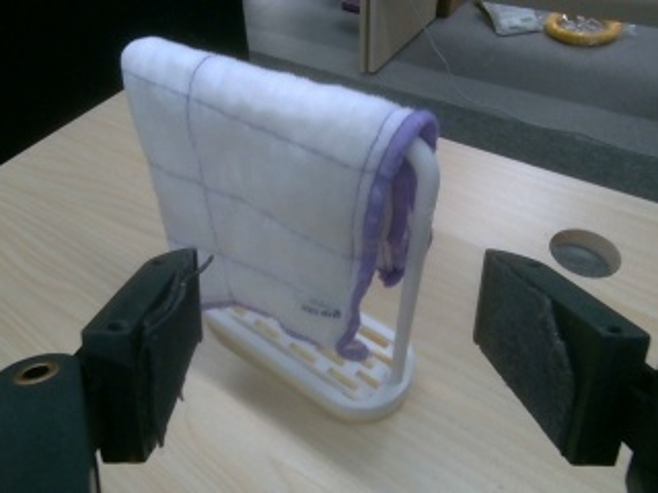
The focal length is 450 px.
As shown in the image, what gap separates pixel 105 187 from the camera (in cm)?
43.1

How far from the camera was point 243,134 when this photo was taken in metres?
0.17

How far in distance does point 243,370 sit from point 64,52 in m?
1.19

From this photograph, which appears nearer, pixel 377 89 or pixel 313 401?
pixel 313 401

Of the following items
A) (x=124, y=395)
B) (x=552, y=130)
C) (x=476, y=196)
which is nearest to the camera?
(x=124, y=395)

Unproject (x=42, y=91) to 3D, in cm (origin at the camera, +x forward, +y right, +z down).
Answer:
(111.0, -75.0, -40.6)

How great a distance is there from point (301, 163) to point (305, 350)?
166 millimetres

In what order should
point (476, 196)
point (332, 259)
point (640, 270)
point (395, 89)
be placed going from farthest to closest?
1. point (395, 89)
2. point (476, 196)
3. point (640, 270)
4. point (332, 259)

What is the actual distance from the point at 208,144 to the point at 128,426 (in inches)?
5.60

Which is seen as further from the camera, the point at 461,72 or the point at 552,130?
the point at 461,72

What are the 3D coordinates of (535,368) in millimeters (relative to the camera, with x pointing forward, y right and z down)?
(84, 37, 22)

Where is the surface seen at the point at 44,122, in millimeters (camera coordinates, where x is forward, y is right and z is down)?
(1157, -775, -339)

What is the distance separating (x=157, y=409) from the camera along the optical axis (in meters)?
0.07

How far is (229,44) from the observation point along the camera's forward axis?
137.7 centimetres

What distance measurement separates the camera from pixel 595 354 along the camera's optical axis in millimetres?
70

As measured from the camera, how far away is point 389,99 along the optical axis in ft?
5.34

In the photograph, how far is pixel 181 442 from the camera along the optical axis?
27.0cm

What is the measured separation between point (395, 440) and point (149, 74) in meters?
0.24

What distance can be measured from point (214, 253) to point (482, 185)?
268 mm

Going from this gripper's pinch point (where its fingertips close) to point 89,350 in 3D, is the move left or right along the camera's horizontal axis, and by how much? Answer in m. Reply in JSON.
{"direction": "left", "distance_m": 0.035}

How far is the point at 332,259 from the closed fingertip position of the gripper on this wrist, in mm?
78

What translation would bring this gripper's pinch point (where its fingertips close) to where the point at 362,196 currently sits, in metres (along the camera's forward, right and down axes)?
(0.045, 0.011, -0.024)

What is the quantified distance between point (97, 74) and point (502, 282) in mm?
1416

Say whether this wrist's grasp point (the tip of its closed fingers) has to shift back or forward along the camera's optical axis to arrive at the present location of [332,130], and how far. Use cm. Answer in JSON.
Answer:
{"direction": "forward", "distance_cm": 3.5}

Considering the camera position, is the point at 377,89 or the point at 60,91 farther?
the point at 377,89

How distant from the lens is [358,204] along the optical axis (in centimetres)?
16.1

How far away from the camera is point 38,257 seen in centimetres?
37.4
